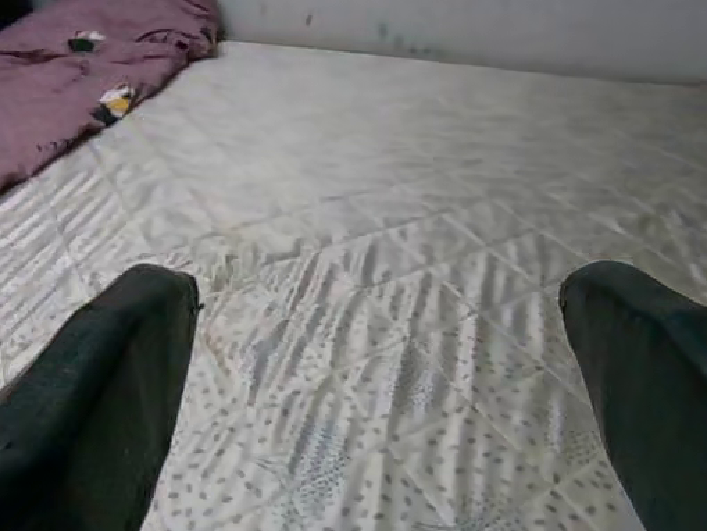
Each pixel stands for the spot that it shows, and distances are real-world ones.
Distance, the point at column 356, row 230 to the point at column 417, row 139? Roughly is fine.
approx 29 cm

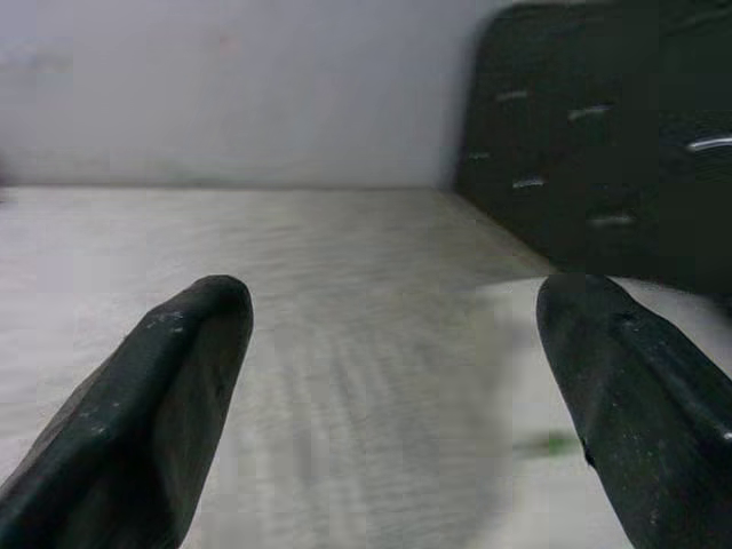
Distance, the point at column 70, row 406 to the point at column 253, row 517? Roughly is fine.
approx 46 cm

